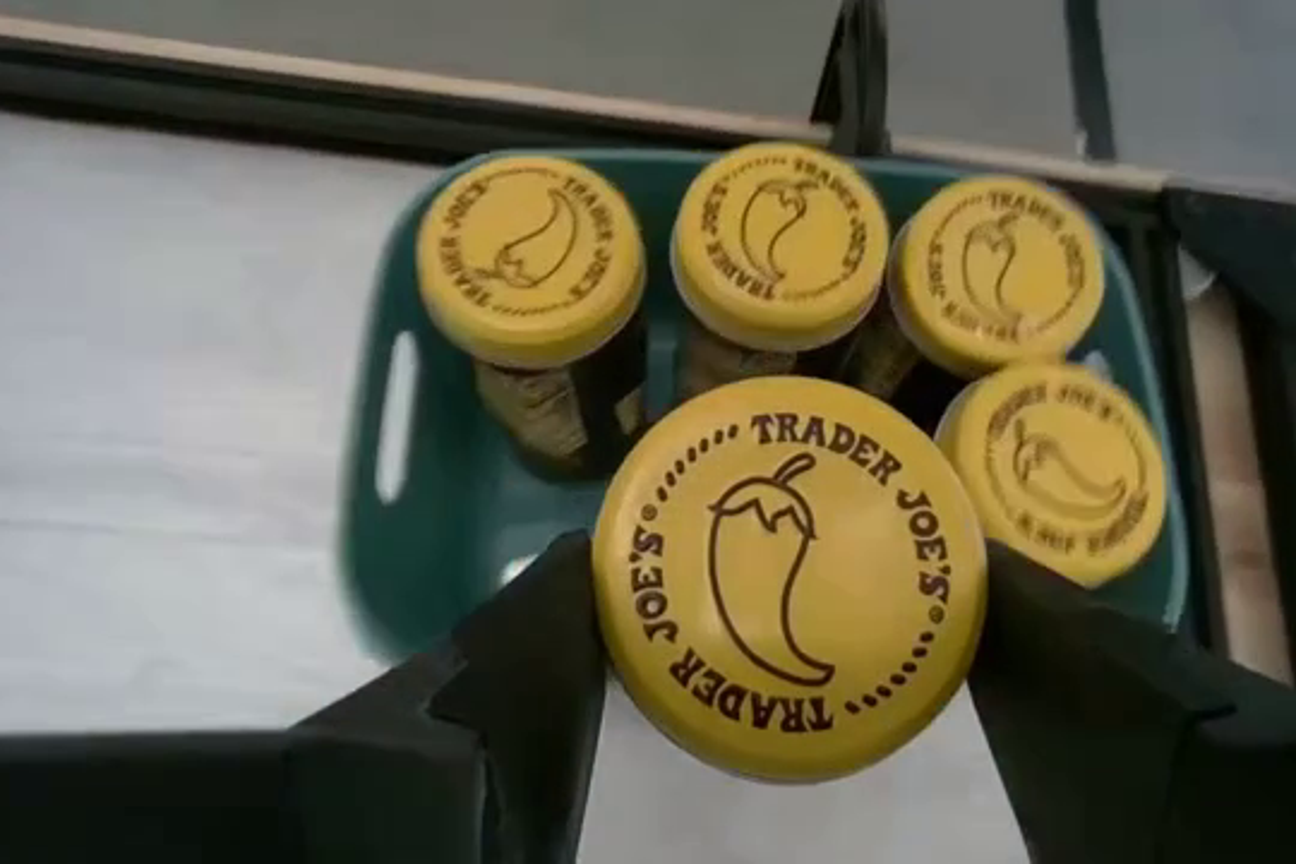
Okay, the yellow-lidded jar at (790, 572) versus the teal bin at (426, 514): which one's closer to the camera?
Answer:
It's the yellow-lidded jar.
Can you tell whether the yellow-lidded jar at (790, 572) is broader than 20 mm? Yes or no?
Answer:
Yes
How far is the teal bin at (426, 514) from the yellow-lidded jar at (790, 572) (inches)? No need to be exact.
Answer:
Roughly 6 in.
